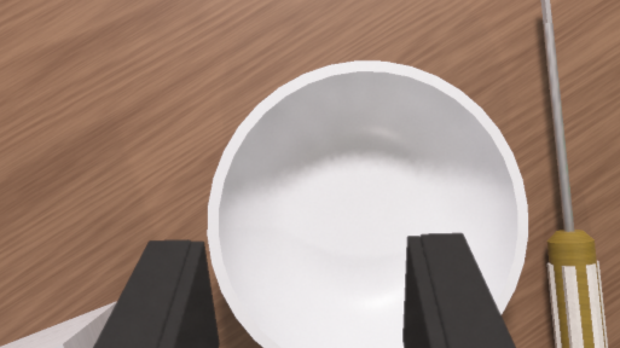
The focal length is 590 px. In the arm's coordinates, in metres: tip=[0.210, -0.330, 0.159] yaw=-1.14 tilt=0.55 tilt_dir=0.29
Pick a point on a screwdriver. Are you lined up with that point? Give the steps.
Screwdriver: at (574, 280)
Spot straight below the gripper: (295, 239)
Offset right in the image ≈ 0.086 m
Offset up in the image ≈ -0.014 m
Image right, in the arm's axes = (cos(yaw), sin(yaw)) = (cos(-1.14), sin(-1.14)) = (0.418, -0.909)
Image up, in the arm's axes = (-sin(yaw), cos(yaw)) = (0.909, 0.418)
Move = offset right × image right + offset up × image up = 0.086 × (0.418, -0.909) + (-0.014) × (0.909, 0.418) = (0.023, -0.084) m
Target = tip + move = (0.210, -0.330) + (0.023, -0.084) = (0.233, -0.414) m
Length of the move = √(0.023² + (-0.084)²) = 0.087 m
Lined up (within 0.02 m)? 0.087 ≥ 0.02, so no
